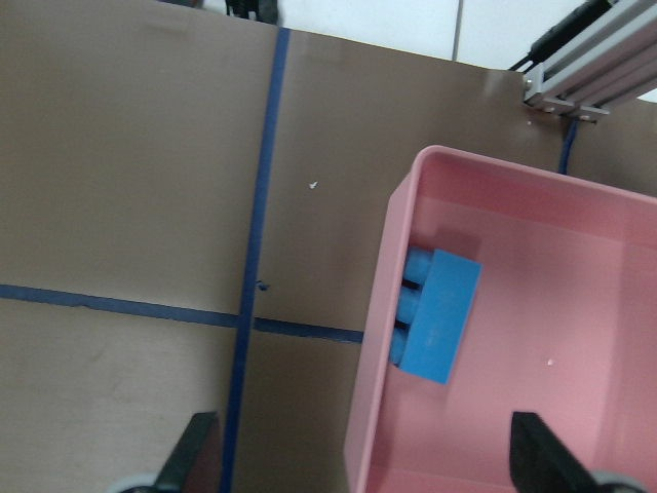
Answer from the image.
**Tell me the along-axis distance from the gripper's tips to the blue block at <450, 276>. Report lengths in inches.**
About 8 inches.

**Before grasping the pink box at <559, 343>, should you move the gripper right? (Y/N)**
Y.

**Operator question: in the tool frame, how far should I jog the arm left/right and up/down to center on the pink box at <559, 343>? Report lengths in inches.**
7 inches to the right, 2 inches down.

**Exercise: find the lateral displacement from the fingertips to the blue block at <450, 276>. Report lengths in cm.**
8 centimetres to the right.

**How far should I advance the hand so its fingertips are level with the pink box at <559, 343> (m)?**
About 0.23 metres.

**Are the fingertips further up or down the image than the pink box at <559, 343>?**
Down.

